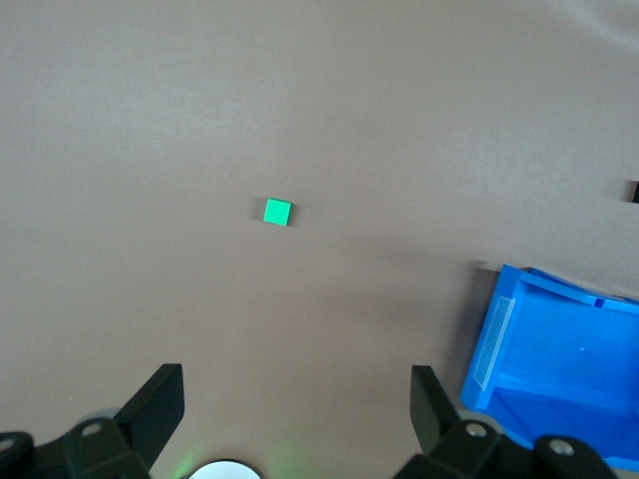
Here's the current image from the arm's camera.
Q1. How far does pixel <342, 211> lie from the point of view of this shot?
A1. roughly 61.8 centimeters

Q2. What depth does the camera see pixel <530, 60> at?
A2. roughly 58.7 centimeters

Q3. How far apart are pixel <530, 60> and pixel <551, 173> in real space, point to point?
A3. roughly 17.8 centimeters

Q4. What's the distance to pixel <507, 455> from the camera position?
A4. roughly 10.0 centimeters

